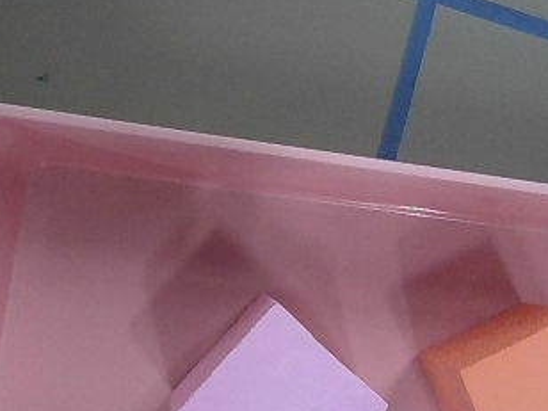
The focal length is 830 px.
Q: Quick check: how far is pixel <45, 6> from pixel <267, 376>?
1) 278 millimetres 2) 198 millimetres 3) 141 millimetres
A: 2)
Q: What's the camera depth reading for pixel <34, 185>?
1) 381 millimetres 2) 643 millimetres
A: 1)
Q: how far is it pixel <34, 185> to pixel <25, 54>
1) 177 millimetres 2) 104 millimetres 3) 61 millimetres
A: 3)
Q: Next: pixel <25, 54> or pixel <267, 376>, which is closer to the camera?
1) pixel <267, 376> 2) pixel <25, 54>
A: 1)
